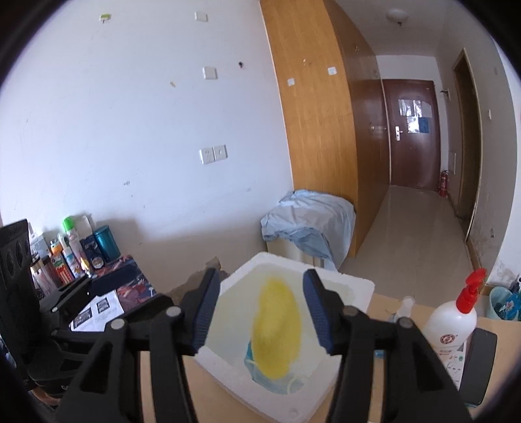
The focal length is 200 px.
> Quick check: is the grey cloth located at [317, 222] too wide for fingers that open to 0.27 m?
Yep
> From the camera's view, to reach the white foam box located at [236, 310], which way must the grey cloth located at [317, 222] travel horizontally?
Left
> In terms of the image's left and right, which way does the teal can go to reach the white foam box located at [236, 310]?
Right
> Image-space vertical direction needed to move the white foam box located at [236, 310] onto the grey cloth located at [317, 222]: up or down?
Up
